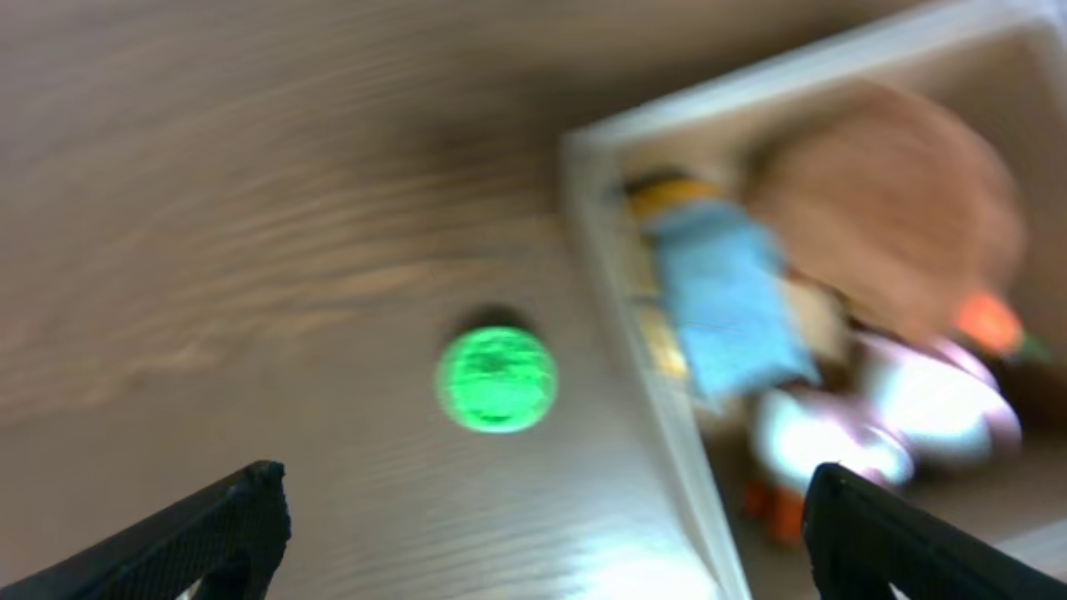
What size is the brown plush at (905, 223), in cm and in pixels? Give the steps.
True size ≈ 9.5 cm
Endpoints: (822, 125), (966, 296)
Size in pixels = √((966 - 822)² + (296 - 125)²) = 224 px
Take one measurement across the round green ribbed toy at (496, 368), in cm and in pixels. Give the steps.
True size ≈ 5.2 cm
Endpoints: (496, 327), (496, 432)
Size in pixels = 432 - 327 = 105 px
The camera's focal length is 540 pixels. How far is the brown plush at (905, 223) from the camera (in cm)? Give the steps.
Distance = focal length · true size / size in pixels = 540 · 9.5 / 224 = 22.9 cm
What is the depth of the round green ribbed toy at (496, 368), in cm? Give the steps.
Distance = focal length · true size / size in pixels = 540 · 5.2 / 105 = 26.7 cm
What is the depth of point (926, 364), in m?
0.24
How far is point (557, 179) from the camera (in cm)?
30.1
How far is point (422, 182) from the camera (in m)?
0.30
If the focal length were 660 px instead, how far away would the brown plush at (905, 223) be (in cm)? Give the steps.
Distance = focal length · true size / size in pixels = 660 · 9.5 / 224 = 28.0 cm
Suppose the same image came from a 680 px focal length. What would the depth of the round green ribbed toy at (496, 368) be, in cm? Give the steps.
Distance = focal length · true size / size in pixels = 680 · 5.2 / 105 = 33.7 cm
